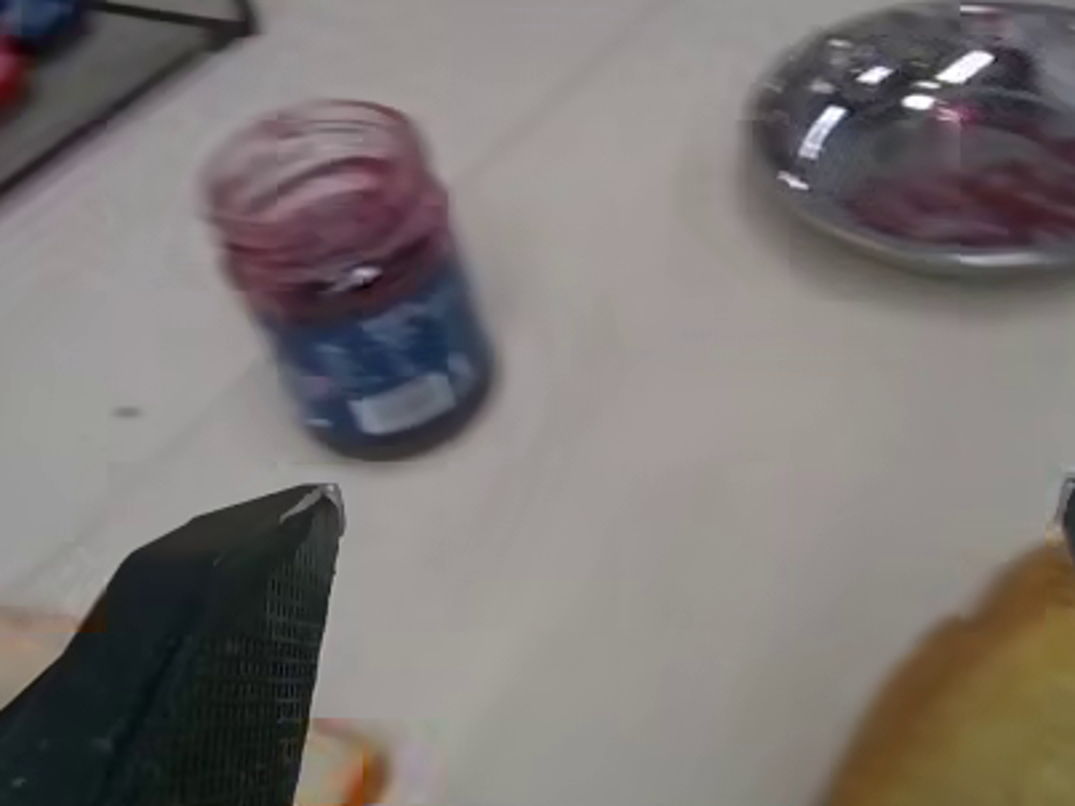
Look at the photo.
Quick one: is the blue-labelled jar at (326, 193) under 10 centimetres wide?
Yes.
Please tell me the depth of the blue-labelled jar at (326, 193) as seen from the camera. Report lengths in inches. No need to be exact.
About 10 inches from the camera.
